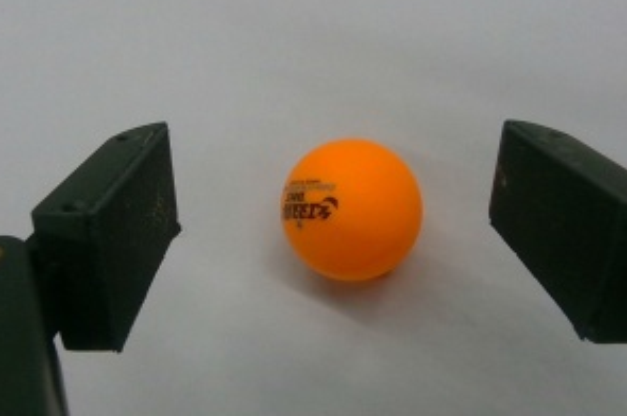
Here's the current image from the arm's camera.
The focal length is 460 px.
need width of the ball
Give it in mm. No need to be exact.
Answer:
37 mm
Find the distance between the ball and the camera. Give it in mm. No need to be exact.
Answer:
113 mm
